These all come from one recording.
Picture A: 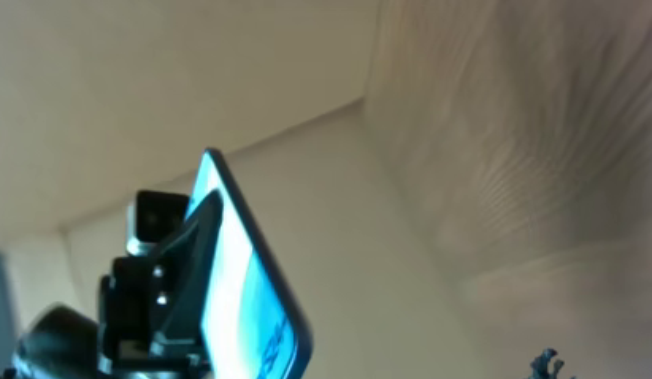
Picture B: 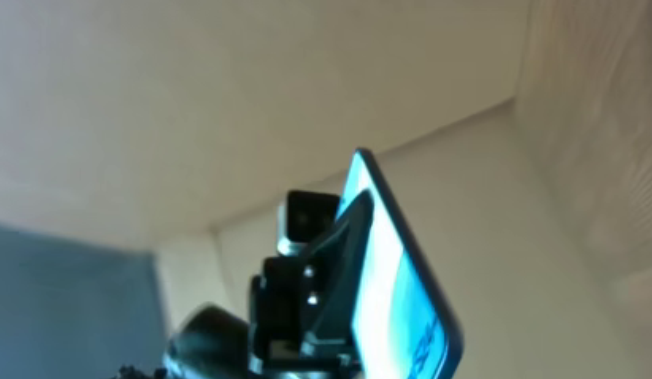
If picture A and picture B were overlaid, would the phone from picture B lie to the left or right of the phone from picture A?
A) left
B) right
B

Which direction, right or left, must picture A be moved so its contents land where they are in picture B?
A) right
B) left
A

